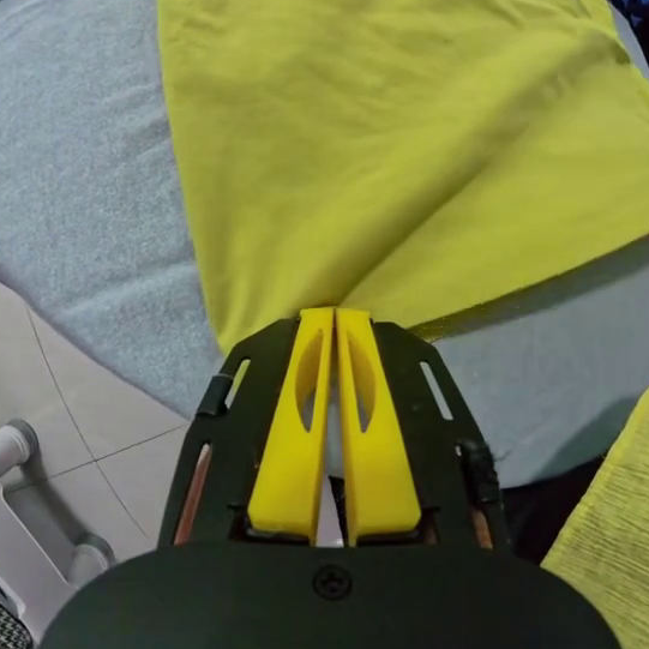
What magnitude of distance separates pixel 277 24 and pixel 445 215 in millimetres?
176

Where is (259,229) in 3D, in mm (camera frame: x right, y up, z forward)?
(-37, 54, 187)

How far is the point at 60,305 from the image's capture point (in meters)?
0.160

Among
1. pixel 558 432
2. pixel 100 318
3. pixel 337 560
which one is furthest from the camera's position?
pixel 558 432

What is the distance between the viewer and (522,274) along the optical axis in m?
0.234

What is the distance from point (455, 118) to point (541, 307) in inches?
6.63

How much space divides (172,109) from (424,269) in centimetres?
18.9

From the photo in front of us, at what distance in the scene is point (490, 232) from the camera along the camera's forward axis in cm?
22.5

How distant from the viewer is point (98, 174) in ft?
0.528

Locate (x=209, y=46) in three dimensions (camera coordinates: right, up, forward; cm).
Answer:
(-7.5, 17.7, 16.5)

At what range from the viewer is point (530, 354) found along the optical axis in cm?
24.9

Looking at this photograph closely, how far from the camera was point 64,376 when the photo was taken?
0.922 metres

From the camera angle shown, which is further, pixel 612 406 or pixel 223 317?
pixel 612 406

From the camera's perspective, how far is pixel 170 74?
0.533ft

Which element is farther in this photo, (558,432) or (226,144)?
(558,432)

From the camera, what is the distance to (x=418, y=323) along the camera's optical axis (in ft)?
0.703

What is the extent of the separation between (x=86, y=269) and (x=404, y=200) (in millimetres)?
196

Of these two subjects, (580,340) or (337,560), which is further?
(580,340)

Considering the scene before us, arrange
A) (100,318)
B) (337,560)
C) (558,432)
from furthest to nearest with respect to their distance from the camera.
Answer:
1. (558,432)
2. (100,318)
3. (337,560)

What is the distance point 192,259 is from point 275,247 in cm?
4.7

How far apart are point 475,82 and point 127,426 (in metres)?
1.227

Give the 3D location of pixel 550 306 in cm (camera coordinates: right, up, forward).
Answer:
(19.5, 1.5, 25.3)

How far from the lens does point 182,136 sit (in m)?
0.171
